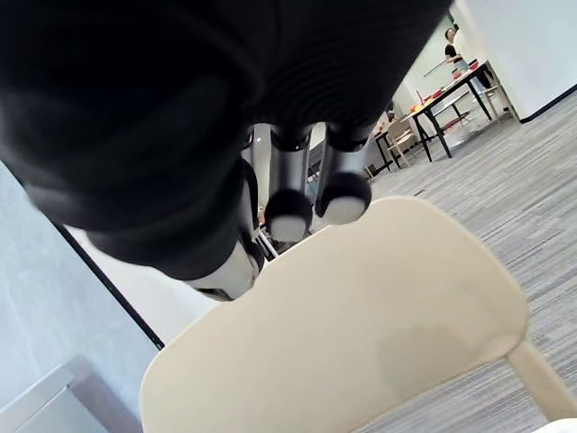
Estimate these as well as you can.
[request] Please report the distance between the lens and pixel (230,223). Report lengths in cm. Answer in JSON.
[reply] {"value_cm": 7.3}
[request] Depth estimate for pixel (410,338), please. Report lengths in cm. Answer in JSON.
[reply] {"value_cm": 25.3}
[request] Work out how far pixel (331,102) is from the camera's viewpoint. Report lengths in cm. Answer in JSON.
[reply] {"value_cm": 7.3}
